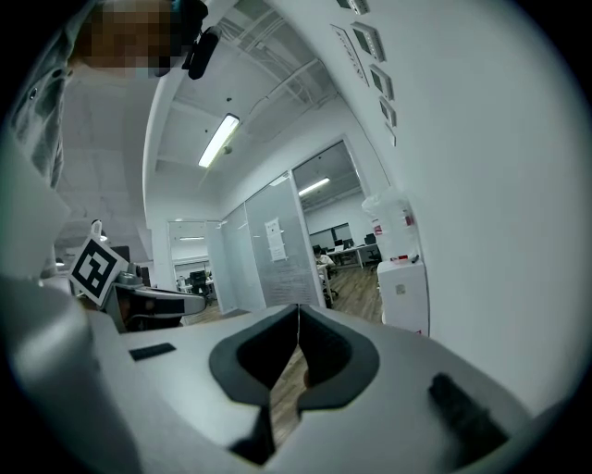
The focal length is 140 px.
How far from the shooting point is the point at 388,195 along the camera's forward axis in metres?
0.740

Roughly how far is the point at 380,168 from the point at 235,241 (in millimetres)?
3115

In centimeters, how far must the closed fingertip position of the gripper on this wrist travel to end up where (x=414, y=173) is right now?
62.2

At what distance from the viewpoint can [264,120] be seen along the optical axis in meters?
2.055

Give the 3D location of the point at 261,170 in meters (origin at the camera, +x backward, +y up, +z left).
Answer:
(-2.497, 1.289, 0.732)

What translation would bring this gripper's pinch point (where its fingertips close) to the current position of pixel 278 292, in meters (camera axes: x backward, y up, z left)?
(-2.256, -0.917, 0.353)

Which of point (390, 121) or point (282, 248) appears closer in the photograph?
point (390, 121)

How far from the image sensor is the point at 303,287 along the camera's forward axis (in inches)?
80.78

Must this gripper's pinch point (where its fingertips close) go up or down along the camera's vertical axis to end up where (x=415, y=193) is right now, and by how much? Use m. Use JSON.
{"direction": "up", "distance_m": 0.250}

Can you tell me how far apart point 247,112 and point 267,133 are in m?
0.543

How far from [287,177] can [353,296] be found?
2.519 metres

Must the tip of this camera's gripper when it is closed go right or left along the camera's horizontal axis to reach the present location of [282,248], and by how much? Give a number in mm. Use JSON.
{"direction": "left", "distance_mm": 264}

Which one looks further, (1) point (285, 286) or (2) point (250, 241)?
(2) point (250, 241)

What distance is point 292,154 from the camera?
81.19 inches

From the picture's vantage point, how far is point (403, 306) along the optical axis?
0.681 metres

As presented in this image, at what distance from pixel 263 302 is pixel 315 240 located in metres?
3.901

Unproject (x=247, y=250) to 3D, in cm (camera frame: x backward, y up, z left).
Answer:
(-283.3, -27.6, 109.2)

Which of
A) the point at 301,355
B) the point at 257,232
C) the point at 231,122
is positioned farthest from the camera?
the point at 257,232

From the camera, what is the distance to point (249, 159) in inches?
107.21

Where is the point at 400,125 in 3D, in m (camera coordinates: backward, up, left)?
(-0.330, 0.376, -0.339)

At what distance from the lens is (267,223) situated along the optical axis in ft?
7.988

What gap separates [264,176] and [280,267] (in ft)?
5.563

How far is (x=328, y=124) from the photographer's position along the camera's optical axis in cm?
166.8

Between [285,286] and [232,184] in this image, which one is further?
[232,184]

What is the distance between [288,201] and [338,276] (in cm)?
341.6

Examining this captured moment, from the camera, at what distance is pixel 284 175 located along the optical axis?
2180 millimetres

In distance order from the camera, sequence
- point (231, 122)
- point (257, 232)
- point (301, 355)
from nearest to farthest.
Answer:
1. point (301, 355)
2. point (231, 122)
3. point (257, 232)
